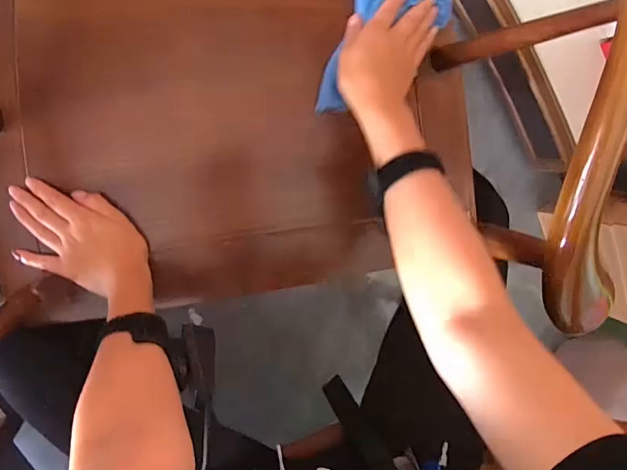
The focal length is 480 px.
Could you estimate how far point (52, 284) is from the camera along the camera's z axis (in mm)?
453

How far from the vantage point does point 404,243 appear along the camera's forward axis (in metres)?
0.373

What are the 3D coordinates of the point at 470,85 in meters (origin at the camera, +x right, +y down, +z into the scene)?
(0.353, -0.334, 0.989)

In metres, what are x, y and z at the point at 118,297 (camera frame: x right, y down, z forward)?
(-0.178, 0.059, 0.407)

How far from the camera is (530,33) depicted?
35.8cm

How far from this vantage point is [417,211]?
14.61 inches

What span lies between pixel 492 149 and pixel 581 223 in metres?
0.761

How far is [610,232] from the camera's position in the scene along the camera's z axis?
0.839m

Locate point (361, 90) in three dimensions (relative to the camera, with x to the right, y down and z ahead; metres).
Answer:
(0.045, -0.133, 0.424)

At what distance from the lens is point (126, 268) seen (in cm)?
43.1

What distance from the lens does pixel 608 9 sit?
0.897 feet

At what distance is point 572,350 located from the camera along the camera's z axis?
3.395ft

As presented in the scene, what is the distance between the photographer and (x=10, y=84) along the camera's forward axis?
1.331 ft
